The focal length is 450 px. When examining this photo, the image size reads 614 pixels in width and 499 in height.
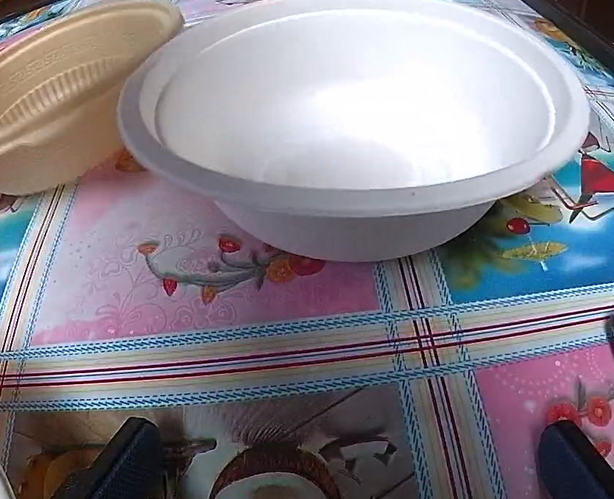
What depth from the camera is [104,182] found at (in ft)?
0.627

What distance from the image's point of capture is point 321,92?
0.637 ft

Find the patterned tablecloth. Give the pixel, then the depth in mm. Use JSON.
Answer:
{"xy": [285, 313], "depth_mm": 138}

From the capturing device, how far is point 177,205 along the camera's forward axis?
17.5 cm

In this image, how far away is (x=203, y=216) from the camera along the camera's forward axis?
0.557 feet

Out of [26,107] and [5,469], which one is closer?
[5,469]

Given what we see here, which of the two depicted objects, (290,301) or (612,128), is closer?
(290,301)

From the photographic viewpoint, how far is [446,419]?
0.111 meters

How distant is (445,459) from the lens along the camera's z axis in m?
0.103

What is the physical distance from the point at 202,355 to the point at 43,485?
0.215ft

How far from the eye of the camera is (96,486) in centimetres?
7.7

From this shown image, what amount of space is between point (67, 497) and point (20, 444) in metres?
0.059

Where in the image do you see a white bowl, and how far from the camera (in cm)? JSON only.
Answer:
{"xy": [358, 122], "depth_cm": 19.6}

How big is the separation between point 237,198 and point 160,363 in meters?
0.064

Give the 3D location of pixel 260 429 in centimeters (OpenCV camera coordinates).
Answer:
(-1.3, 4.8, 11.4)

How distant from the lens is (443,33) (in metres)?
0.174

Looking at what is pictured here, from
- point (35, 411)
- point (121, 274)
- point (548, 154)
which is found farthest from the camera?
point (121, 274)

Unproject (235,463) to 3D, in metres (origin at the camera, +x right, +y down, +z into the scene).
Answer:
(-0.020, 0.055, 0.108)

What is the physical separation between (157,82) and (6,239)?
10.3cm
